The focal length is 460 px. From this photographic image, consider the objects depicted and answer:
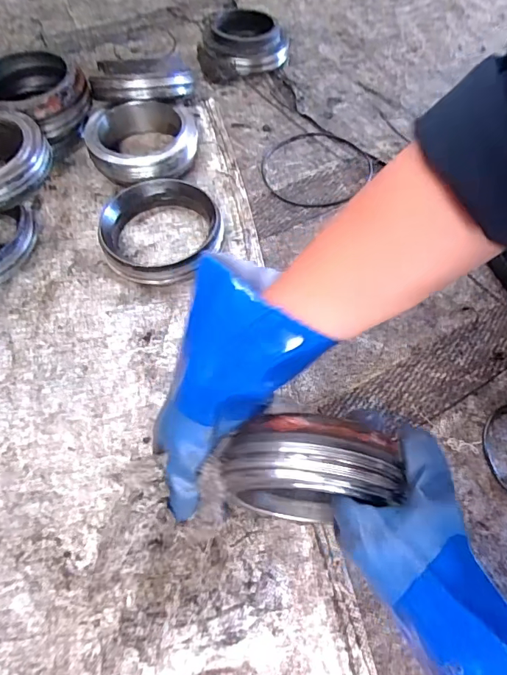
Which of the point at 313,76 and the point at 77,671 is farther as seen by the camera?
the point at 313,76

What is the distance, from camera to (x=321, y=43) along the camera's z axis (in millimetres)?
856

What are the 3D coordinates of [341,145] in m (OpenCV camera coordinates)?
(0.139, -0.305, 0.706)

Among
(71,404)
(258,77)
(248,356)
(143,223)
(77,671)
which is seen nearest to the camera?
(248,356)

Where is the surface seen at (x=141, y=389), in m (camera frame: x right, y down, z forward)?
(-0.122, 0.056, 0.515)

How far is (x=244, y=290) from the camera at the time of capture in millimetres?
312

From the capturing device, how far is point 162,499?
367 mm

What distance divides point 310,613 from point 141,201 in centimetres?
52.8

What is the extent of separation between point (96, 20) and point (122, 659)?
3.453 feet

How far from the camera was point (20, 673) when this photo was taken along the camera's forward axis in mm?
393

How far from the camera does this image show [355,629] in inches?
15.79

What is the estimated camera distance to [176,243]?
61.7cm

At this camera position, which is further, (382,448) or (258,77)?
(258,77)

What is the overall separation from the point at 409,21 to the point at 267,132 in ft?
1.51

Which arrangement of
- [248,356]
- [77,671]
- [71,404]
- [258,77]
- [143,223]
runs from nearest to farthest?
[248,356], [77,671], [71,404], [143,223], [258,77]

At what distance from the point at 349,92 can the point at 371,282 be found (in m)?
0.64

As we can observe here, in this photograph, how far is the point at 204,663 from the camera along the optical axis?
0.39 metres

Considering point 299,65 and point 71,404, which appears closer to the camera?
point 71,404

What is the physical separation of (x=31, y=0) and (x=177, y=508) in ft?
3.57

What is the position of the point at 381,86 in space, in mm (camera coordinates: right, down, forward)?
(231, -453, 794)

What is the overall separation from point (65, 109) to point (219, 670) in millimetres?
692

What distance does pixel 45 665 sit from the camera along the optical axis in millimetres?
397

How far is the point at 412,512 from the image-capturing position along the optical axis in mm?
313
